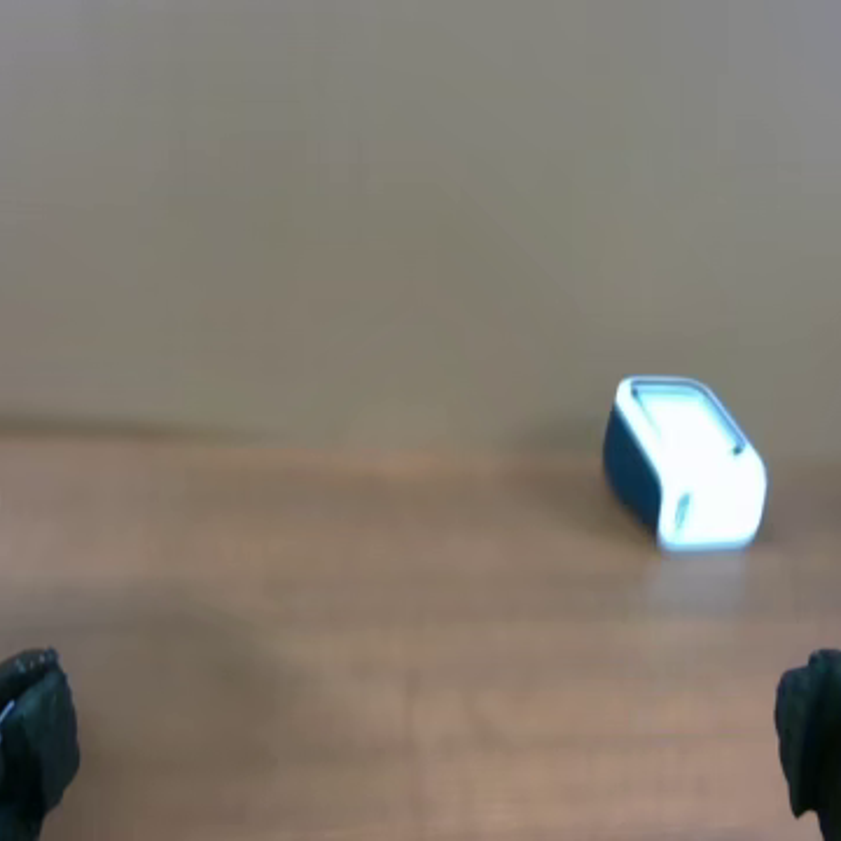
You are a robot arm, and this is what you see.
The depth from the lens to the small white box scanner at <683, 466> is 540mm.
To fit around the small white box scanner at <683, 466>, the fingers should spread 118mm.
